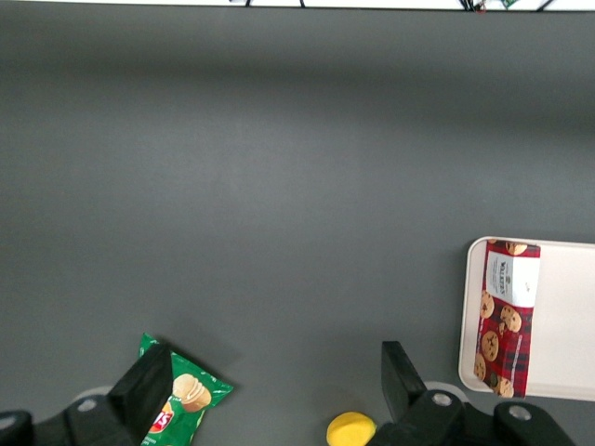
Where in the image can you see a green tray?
This photo doesn't show any green tray.
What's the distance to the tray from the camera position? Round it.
Looks like 24 inches.
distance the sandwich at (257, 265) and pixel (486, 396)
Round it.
I can't see the sandwich here.
